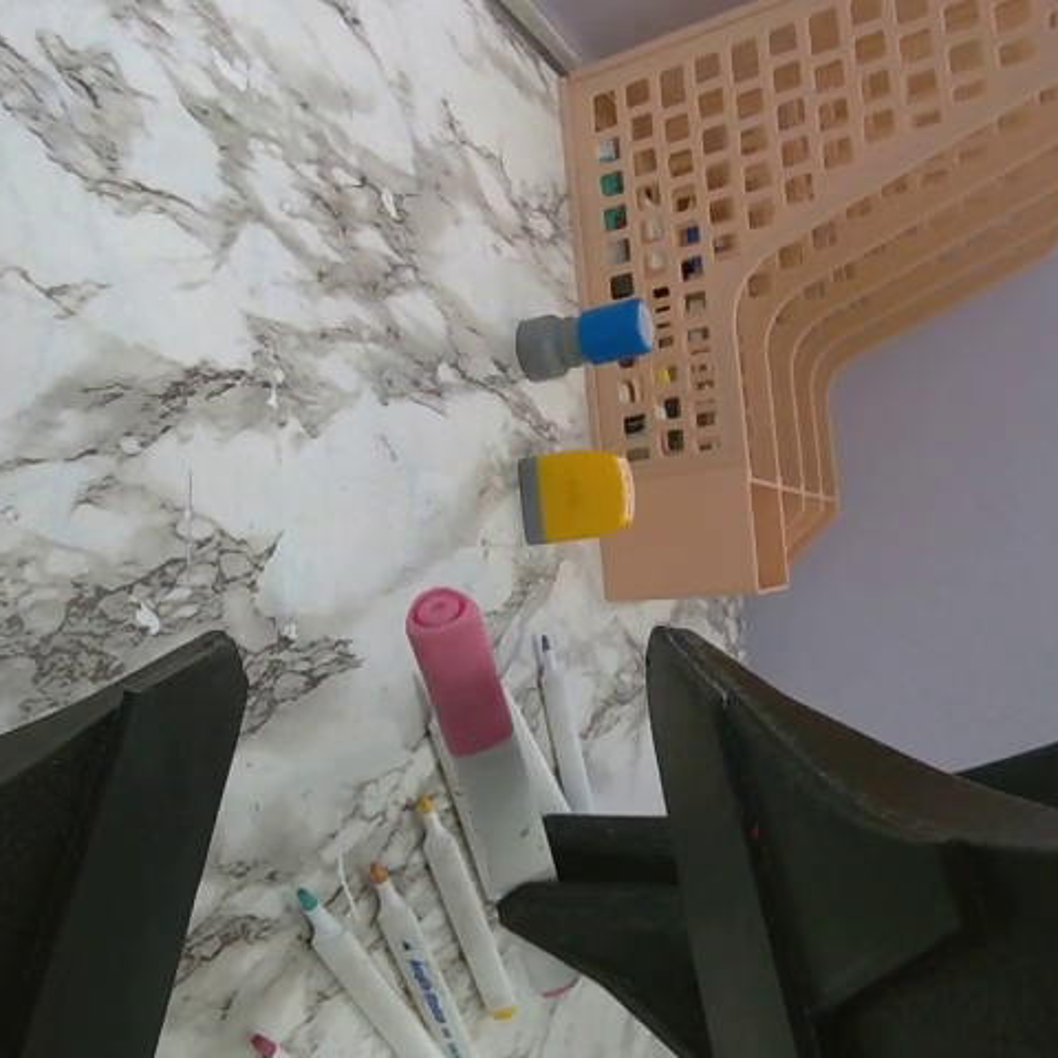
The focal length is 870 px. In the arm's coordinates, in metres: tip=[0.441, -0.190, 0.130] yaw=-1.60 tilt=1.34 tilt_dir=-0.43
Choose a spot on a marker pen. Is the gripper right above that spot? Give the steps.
Marker pen: pixel (380, 1003)
Where the gripper would land: (442, 648)
Error right in the picture ≈ 0.128 m, after correcting for the viewing angle (in raw pixels, the point is left of the landing spot)
Error up in the picture ≈ -0.099 m
Picture right, in the arm's axes = (cos(yaw), sin(yaw)) = (cos(-1.60), sin(-1.60)) = (-0.029, -1.000)
Picture up, in the arm's axes = (-sin(yaw), cos(yaw)) = (1.000, -0.029)
Move = error right · picture right + error up · picture up = 0.128 · (-0.029, -1.000) + (-0.099) · (1.000, -0.029) = (-0.103, -0.125) m
Goal = tip + move = (0.441, -0.190) + (-0.103, -0.125) = (0.338, -0.315) m
Length of the move = √((-0.103)² + (-0.125)²) = 0.162 m
Lined up (within 0.02 m)? 0.162 ≥ 0.02, so no
